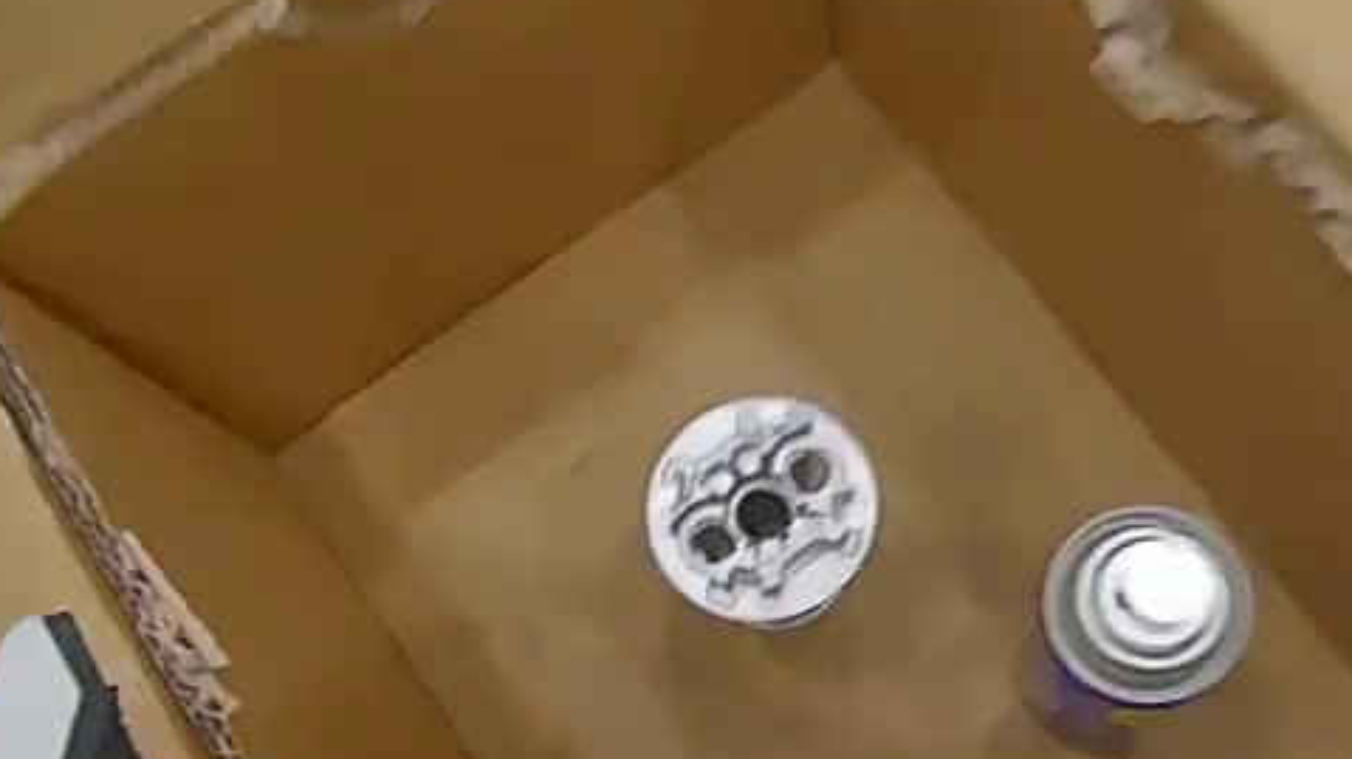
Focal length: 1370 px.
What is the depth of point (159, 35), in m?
0.285
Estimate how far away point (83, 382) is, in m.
0.298
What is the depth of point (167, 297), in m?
0.337
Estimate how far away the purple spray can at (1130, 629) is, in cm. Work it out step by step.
Physical size: about 4.2 cm
Opposite edges: (1041, 585), (1223, 676)
Apparent size = sqrt((1223 - 1041)^2 + (676 - 585)^2) = 203 px
Distance = focal length * physical size / apparent size = 1370 * 4.2 / 203 = 28.3 cm
